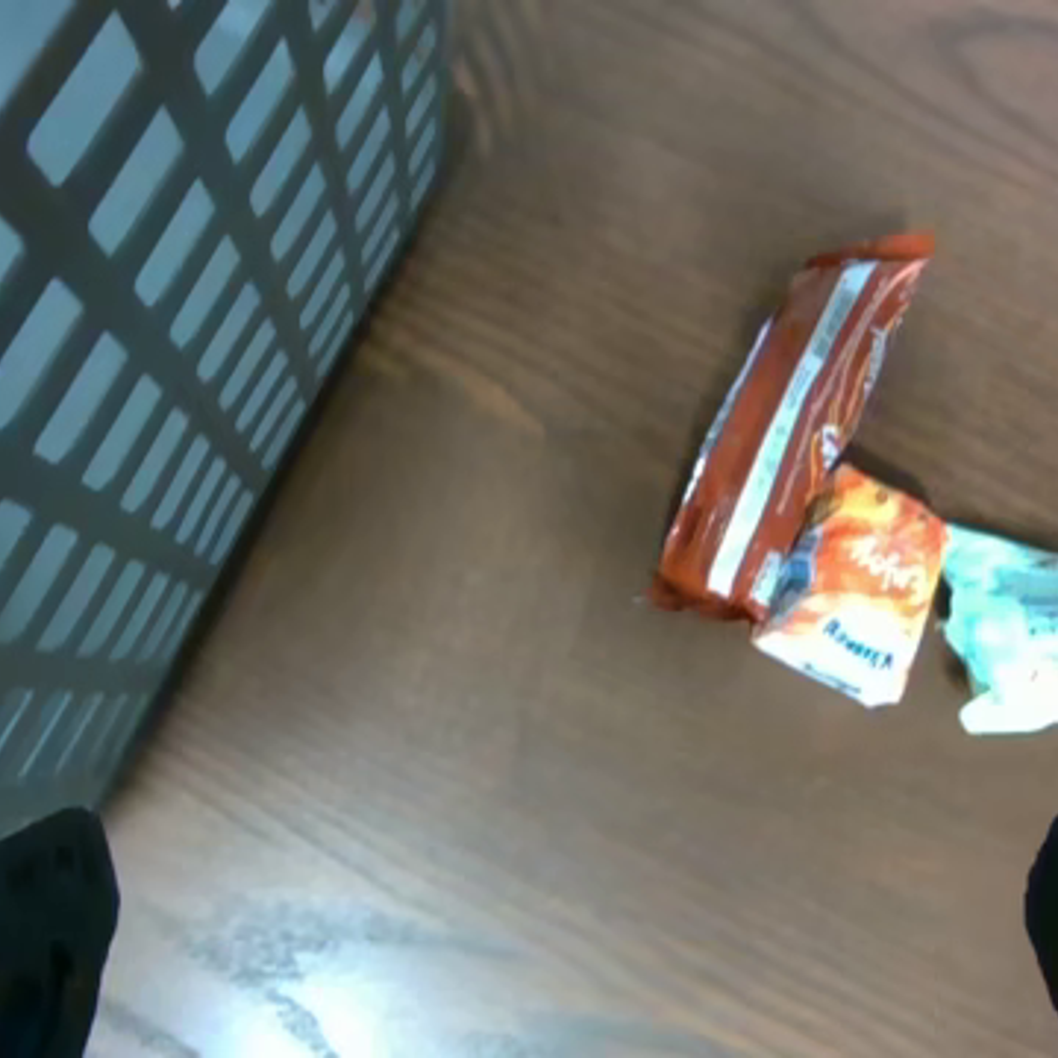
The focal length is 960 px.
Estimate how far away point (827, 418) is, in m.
0.36
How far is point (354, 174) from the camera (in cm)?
27.0
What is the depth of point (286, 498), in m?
0.37
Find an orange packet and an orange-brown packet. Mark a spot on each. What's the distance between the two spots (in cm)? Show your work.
Orange packet: pixel (847, 615), depth ≈ 33.5 cm
Orange-brown packet: pixel (783, 427), depth ≈ 35.1 cm
Gap across the image ≈ 7.0 cm
Depth gap = 35.1 - 33.5 = 1.6 cm
Distance = √(gap across the image² + depth gap²) = √(7.0² + 1.6²) = 7.2 cm
